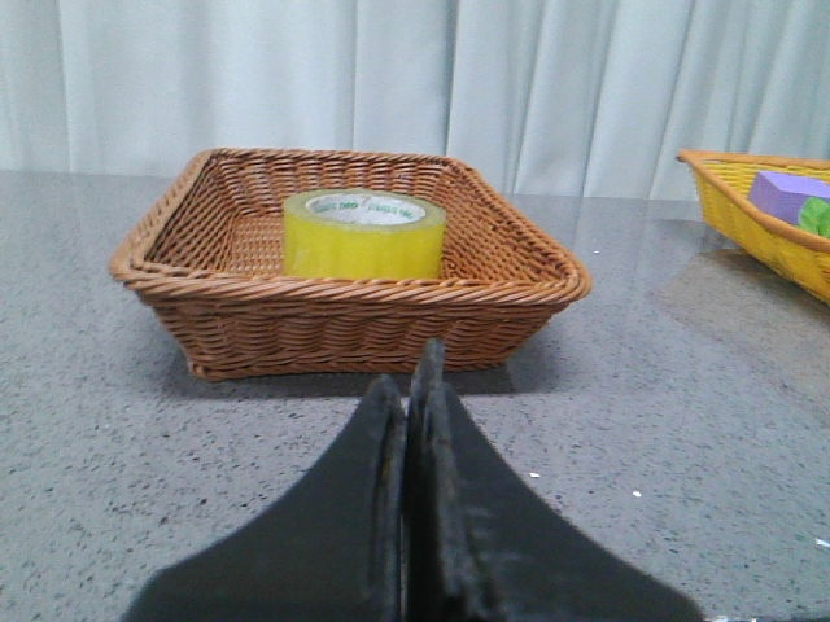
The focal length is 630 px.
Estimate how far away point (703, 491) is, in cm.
28.0
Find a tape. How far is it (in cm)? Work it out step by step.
Location: (355, 232)
Opposite edges: (285, 231), (443, 235)
Span in pixels = √((443 - 285)² + (235 - 231)²) = 158 px
Actual span ≈ 10.2 cm
Distance = focal length × actual span / span in pixels = 630 × 10.2 / 158 = 40.7 cm
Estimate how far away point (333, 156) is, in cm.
59.5
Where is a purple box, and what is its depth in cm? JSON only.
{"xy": [780, 193], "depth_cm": 56.5}
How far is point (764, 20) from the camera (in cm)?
80.2
